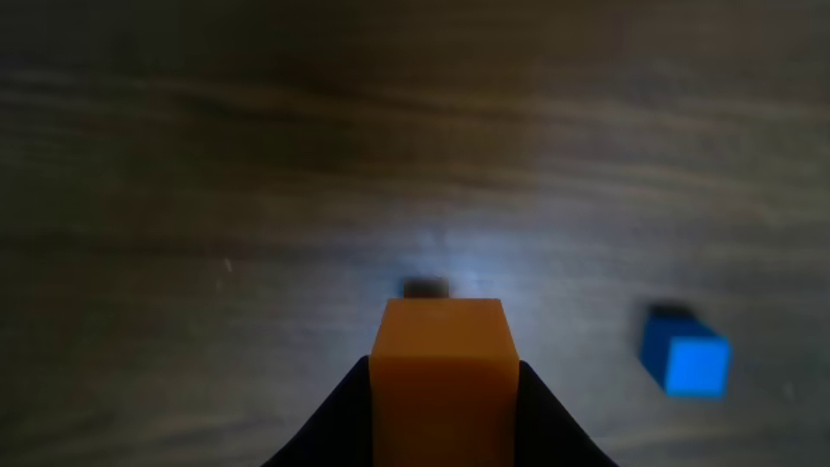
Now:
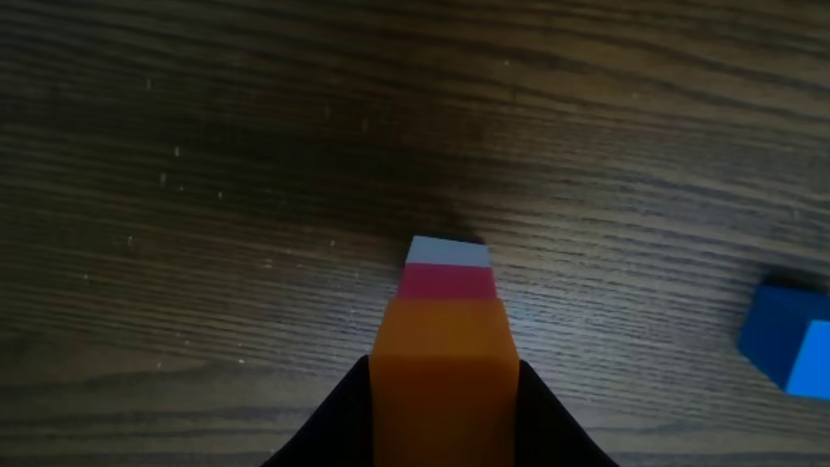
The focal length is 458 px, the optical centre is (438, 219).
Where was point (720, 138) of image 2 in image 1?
[606, 218]
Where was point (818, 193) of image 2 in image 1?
[677, 250]
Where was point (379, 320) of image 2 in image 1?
hidden
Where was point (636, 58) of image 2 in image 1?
[542, 170]
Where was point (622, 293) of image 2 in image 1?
[551, 330]
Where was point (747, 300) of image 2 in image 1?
[640, 327]
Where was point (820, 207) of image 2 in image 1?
[680, 259]
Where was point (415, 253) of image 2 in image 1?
hidden
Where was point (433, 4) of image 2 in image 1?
[401, 144]
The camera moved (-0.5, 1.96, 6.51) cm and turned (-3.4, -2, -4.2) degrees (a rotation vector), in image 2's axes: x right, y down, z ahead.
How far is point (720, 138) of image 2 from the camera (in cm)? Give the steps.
In image 1: (606, 218)
Lens distortion: small
Corrected for the turn = (606, 218) rotated by (3.4, 2, 4.2) degrees = (625, 204)
Parallax in x = 625 − 720 = -95 px
Pixels from centre = 625 − 438 = 187 px
Depth = (focal length × move right − pixels from centre × move ahead) / parallax = (458 × (-0.5) − 187 × 6.51) / (-95) = (-229 − 1217.37) / (-95) = -1446.37 / (-95) = 15.2 cm
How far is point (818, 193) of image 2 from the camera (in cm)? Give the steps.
In image 1: (677, 250)
Lens distortion: small
Corrected for the turn = (677, 250) rotated by (3.4, 2, 4.2) degrees = (695, 241)
Parallax in x = 695 − 818 = -123 px
Pixels from centre = 695 − 438 = 257 px
Depth = (focal length × move right − pixels from centre × move ahead) / parallax = (458 × (-0.5) − 257 × 6.51) / (-123) = (-229 − 1673.07) / (-123) = -1902.07 / (-123) = 15.5 cm
